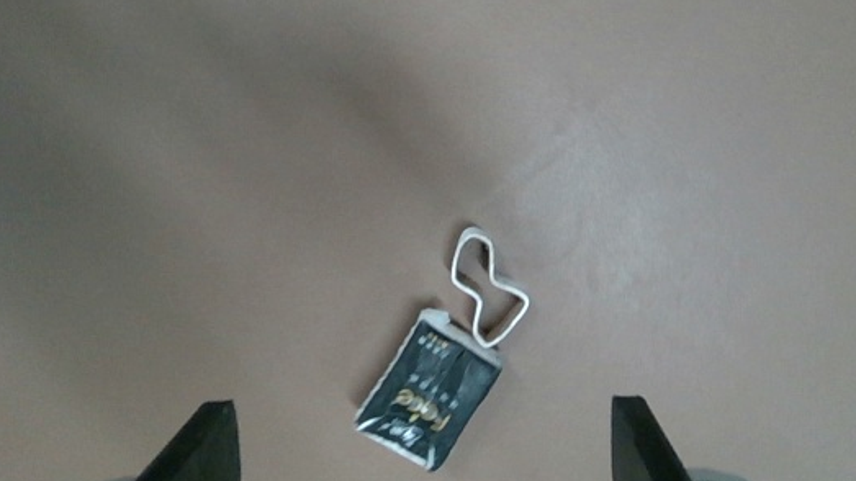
**Length of the packet @ (429, 396) (longest side)?**
about 74 mm

**is the packet @ (429, 396) thinner than 70 mm across
True or false?**
true

